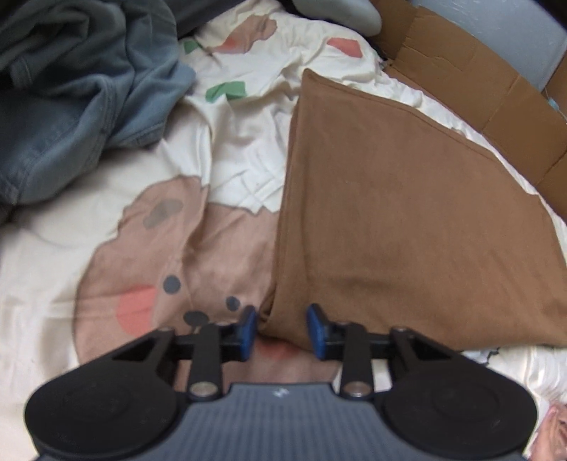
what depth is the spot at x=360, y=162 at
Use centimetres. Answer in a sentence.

The spot at x=360, y=162 appears at a camera distance of 24.1cm.

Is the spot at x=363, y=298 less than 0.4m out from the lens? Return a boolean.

true

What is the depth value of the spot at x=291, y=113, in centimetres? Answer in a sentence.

The z-distance from the camera to the spot at x=291, y=113 is 28.0cm.

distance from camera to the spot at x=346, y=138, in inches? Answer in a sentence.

The spot at x=346, y=138 appears at a camera distance of 9.9in.

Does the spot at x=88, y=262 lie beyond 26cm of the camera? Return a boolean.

false

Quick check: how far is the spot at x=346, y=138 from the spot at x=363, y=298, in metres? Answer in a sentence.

Between the spot at x=346, y=138 and the spot at x=363, y=298, the distance is 0.169m.

